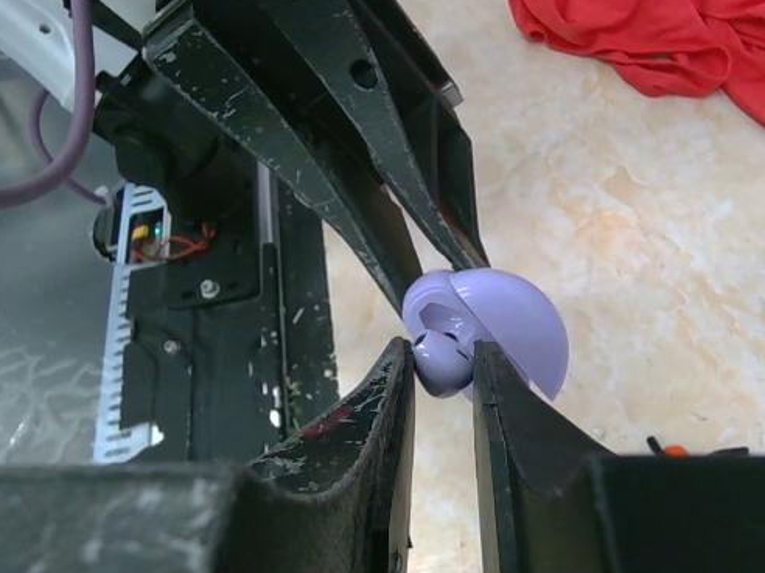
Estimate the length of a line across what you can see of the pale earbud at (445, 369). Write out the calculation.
Actual size ≈ 1.7 cm
Edge pixels: (419, 338), (462, 389)
Size in pixels = √((462 − 419)² + (389 − 338)²) = 67 px
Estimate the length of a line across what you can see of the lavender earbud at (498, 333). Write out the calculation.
Actual size ≈ 4.5 cm
Edge pixels: (410, 331), (567, 335)
Size in pixels = √((567 − 410)² + (335 − 331)²) = 157 px
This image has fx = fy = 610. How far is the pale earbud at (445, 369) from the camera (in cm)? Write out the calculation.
Depth = focal length × actual size ÷ size in pixels = 610 × 1.7 ÷ 67 = 15.5 cm
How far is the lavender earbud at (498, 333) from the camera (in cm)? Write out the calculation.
Depth = focal length × actual size ÷ size in pixels = 610 × 4.5 ÷ 157 = 17.5 cm
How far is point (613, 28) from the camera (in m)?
0.544
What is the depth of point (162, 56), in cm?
17.6
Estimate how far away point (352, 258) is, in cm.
47.5
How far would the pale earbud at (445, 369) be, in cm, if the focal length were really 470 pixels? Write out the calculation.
Depth = focal length × actual size ÷ size in pixels = 470 × 1.7 ÷ 67 = 11.9 cm
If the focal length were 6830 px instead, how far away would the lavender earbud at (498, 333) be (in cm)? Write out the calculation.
Depth = focal length × actual size ÷ size in pixels = 6830 × 4.5 ÷ 157 = 195.8 cm
